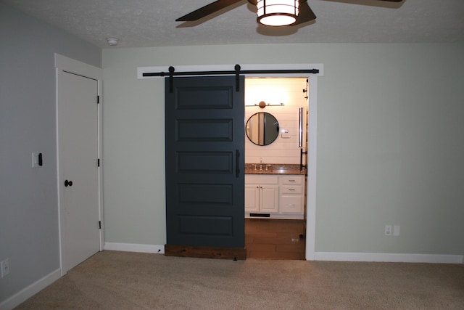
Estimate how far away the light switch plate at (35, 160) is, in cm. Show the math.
Opposite edges: (34, 152), (34, 167)
Actual span ≈ 13.2 cm
Span in the image = 167 - 152 = 15 px
Focal length ≈ 330 px
Depth = focal length * actual span / span in the image = 330 * 13.2 / 15 = 290.4 cm
